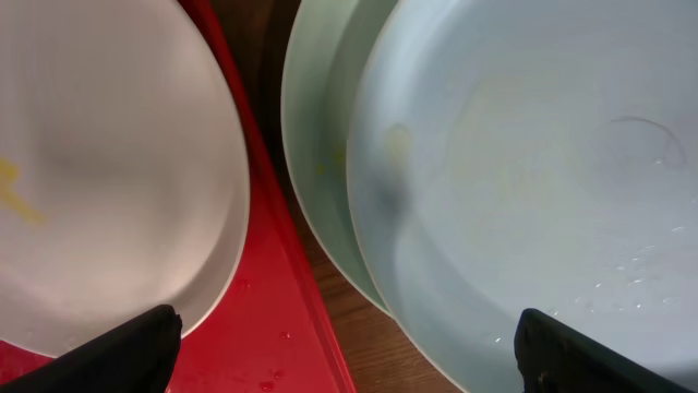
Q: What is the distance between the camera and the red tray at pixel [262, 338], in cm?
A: about 17.4 centimetres
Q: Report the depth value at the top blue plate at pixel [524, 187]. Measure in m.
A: about 0.137 metres
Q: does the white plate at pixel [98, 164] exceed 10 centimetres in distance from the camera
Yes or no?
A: yes
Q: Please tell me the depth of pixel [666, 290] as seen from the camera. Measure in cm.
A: about 13.4 centimetres
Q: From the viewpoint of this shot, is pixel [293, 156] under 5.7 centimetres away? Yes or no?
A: no
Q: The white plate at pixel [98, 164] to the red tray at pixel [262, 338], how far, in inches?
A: about 4.5 inches
